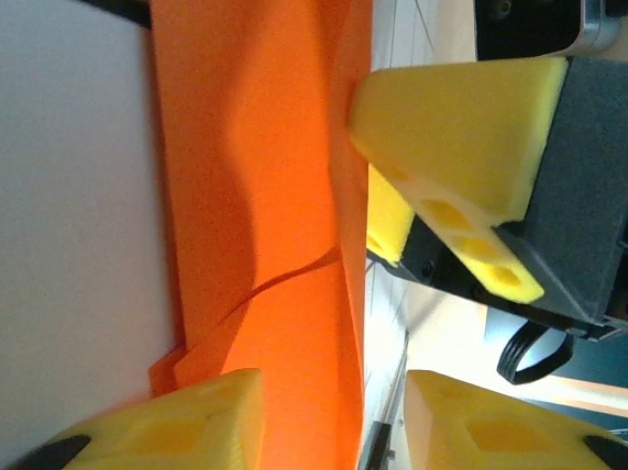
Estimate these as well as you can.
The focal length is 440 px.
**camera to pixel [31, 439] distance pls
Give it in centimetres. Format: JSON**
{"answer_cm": 6.2}

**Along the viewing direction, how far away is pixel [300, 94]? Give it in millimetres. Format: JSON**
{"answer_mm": 112}

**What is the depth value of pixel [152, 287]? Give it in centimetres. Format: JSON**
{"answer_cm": 8.3}

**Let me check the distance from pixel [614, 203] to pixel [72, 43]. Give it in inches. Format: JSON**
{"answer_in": 3.9}

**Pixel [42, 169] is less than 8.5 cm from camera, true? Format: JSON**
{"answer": true}

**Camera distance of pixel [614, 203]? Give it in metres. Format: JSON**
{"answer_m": 0.086}

